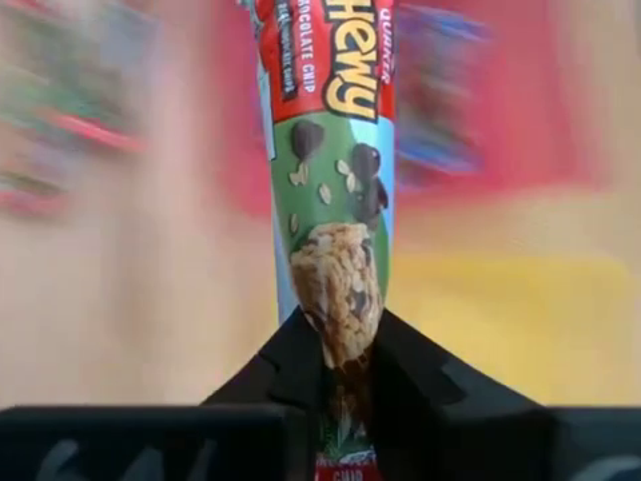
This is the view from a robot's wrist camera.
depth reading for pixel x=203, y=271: 269 mm.
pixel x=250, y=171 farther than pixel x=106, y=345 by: 47 mm.
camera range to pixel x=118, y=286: 249 mm.
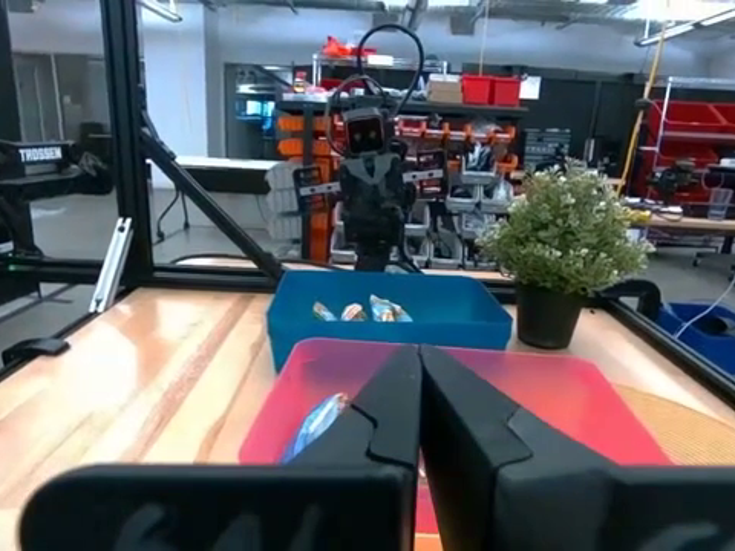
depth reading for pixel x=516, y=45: 4050 mm.
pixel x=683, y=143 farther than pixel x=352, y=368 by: 2504 mm.
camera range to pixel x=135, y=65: 685 mm.
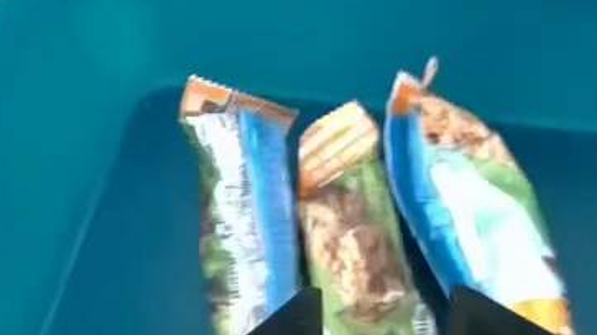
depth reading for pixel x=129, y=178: 186 mm.
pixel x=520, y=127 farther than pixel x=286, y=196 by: 35 mm.
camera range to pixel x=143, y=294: 164 mm.
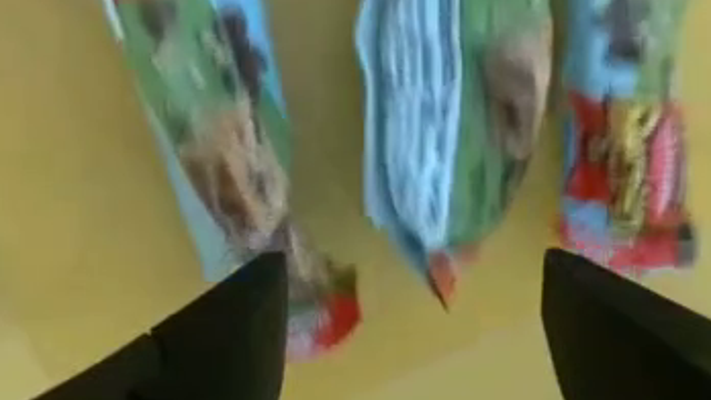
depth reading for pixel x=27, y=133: 143 mm.
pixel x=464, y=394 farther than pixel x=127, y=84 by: 44 mm.
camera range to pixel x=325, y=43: 151 mm.
